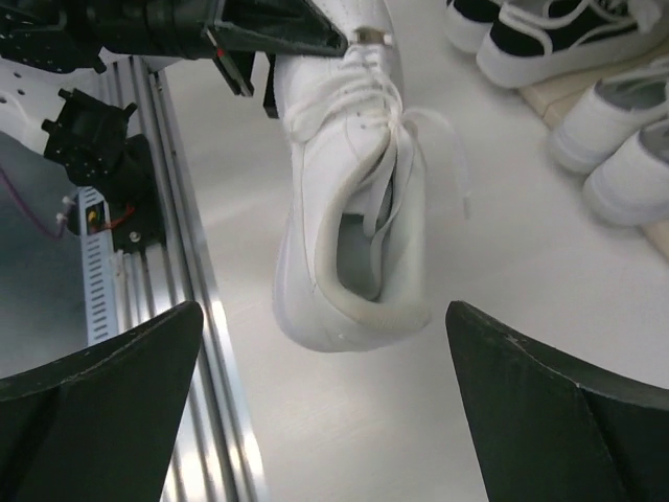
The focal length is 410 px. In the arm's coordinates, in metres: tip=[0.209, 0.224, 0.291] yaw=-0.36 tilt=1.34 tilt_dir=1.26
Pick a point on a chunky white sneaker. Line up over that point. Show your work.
Chunky white sneaker: at (349, 295)
Where the gripper would land: (345, 344)
Offset right in the image: about 0.005 m
Offset up in the image: about 0.019 m
Image right, in the arm's axes = (cos(yaw), sin(yaw)) = (cos(-0.36), sin(-0.36)) = (0.936, -0.352)
Image up, in the arm's axes = (-sin(yaw), cos(yaw)) = (0.352, 0.936)
Move = offset right * image right + offset up * image up = 0.005 * (0.936, -0.352) + 0.019 * (0.352, 0.936) = (0.011, 0.016) m
New position = tip + move = (0.209, 0.224) + (0.011, 0.016) = (0.220, 0.240) m
Length of the move = sqrt(0.011^2 + 0.016^2) = 0.019 m
Lined up before moving (within 0.02 m)? 0.019 < 0.02, so yes
